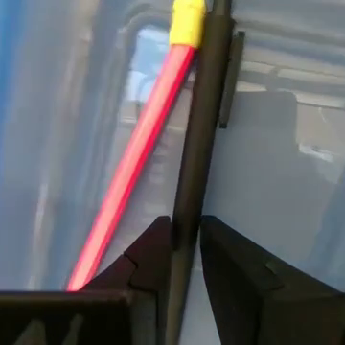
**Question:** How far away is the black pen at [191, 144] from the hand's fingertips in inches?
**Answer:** approx 1.2 in

